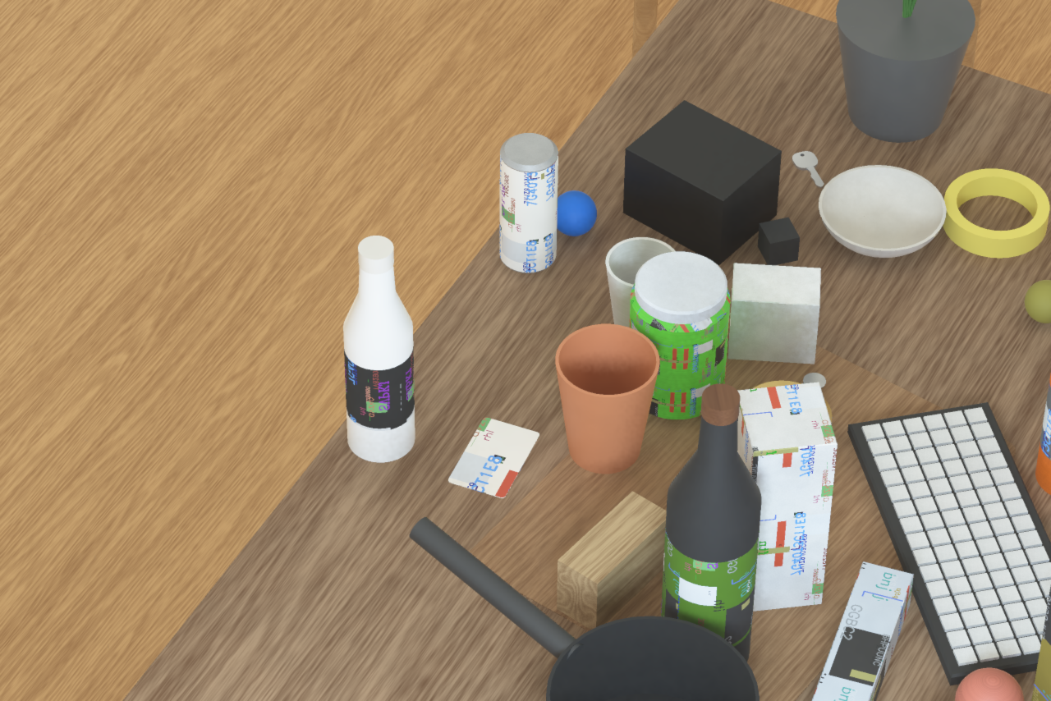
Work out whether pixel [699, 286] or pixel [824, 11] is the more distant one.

Pixel [824, 11].

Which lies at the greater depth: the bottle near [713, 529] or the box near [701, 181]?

The box.

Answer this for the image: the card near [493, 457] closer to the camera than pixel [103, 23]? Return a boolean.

True

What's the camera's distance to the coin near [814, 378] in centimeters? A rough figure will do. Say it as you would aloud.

Three hundred twenty-six centimetres.

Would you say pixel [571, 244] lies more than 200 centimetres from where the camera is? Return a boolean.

True

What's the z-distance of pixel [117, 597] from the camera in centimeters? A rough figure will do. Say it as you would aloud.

Three hundred ninety-three centimetres.

